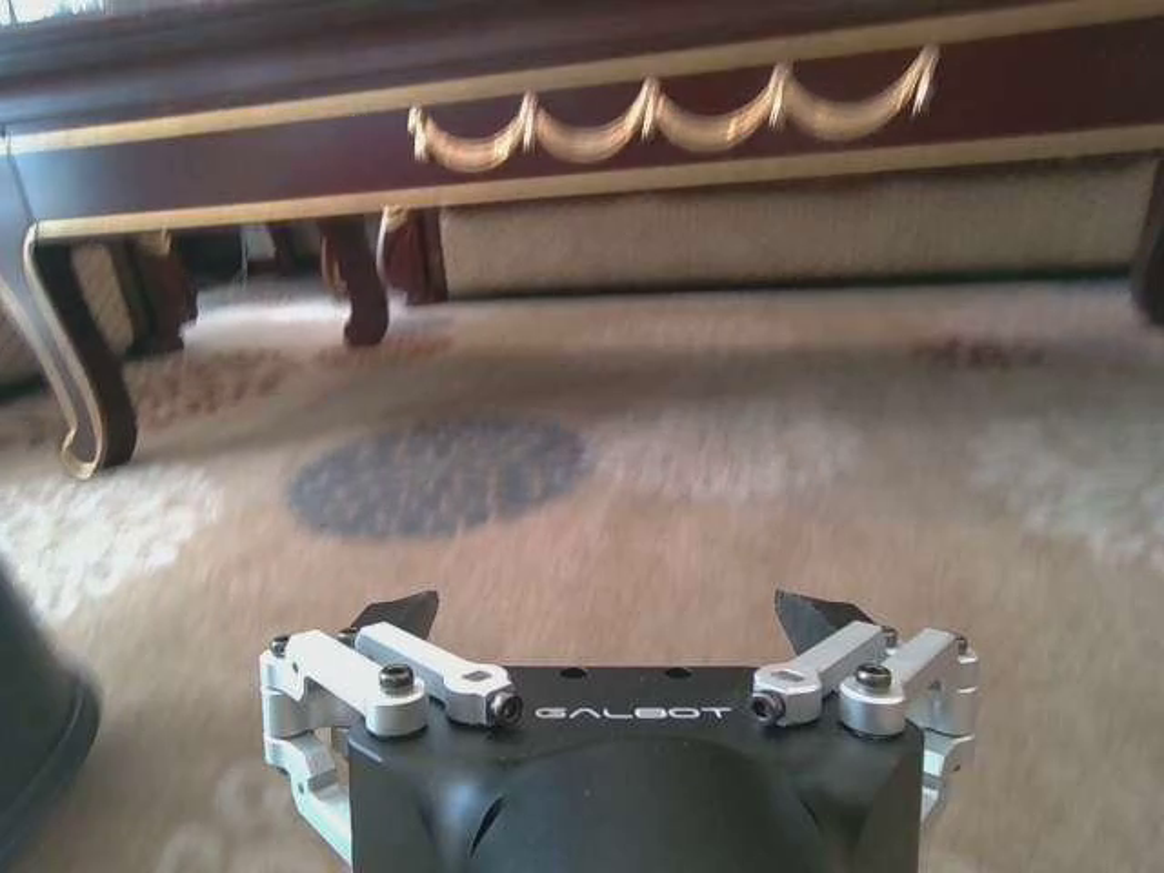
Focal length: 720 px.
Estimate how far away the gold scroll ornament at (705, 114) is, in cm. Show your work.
True size: about 45.1 cm
Opposite edges: (416, 148), (931, 88)
Apparent size = sqrt((931 - 416)^2 + (148 - 88)^2) = 518 px
Depth = focal length * true size / apparent size = 720 * 45.1 / 518 = 62.7 cm
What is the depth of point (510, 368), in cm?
130.3
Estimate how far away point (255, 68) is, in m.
0.686
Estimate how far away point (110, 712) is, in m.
0.493
